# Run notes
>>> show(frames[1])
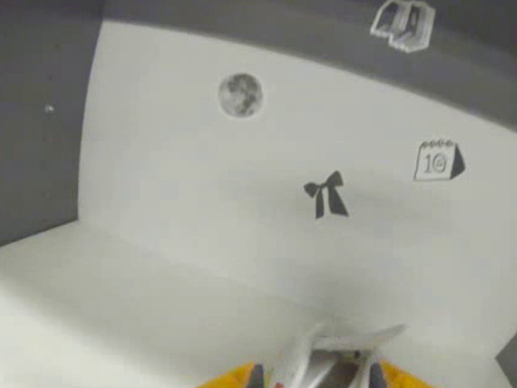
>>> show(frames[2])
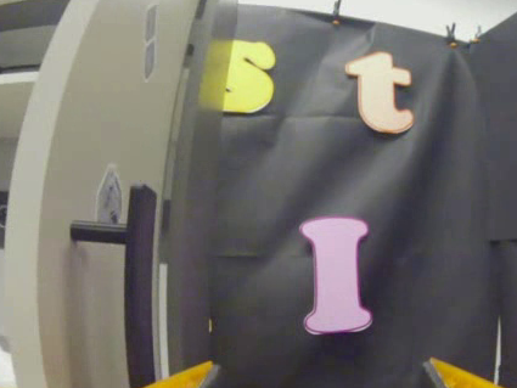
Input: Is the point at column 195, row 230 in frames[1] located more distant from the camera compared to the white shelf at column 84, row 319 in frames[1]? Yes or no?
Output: yes
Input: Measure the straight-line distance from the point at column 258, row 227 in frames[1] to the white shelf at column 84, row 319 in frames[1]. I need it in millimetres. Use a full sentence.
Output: A straight line from the point at column 258, row 227 in frames[1] to the white shelf at column 84, row 319 in frames[1] would be 181 millimetres long.
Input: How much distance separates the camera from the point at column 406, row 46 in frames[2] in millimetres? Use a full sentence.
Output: Relative to the camera, the point at column 406, row 46 in frames[2] sits at a depth of 1123 millimetres.
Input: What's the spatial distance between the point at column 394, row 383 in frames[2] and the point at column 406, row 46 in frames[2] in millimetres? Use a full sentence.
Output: The distance from the point at column 394, row 383 in frames[2] to the point at column 406, row 46 in frames[2] is 1148 millimetres.
